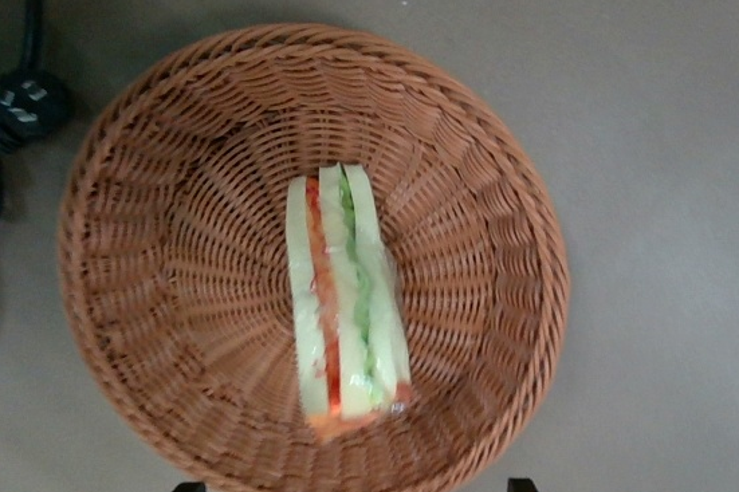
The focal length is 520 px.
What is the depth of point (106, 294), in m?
0.30
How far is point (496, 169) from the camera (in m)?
0.28
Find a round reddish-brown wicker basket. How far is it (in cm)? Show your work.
Location: (160, 223)
Opposite edges: (130, 88), (497, 454)
Size in pixels = sqrt((497 - 130)^2 + (454 - 88)^2) = 518 px
Physical size: about 28.7 cm
Depth = focal length * physical size / size in pixels = 520 * 28.7 / 518 = 28.8 cm
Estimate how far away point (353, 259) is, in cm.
27.9
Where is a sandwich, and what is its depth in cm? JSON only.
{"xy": [348, 306], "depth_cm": 27.3}
